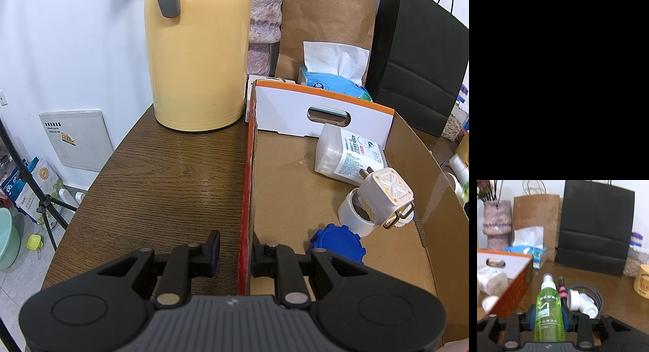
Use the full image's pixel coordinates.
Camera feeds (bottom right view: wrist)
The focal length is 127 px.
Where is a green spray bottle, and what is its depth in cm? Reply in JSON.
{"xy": [548, 308], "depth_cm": 12.1}
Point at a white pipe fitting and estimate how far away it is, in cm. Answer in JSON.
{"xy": [582, 303], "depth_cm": 21.7}
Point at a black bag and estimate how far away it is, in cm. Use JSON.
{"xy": [596, 227], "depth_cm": 38.3}
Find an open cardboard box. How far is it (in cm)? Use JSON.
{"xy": [514, 291], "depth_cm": 21.0}
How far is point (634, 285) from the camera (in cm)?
34.4
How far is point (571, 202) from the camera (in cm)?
36.9
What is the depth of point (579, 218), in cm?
38.5
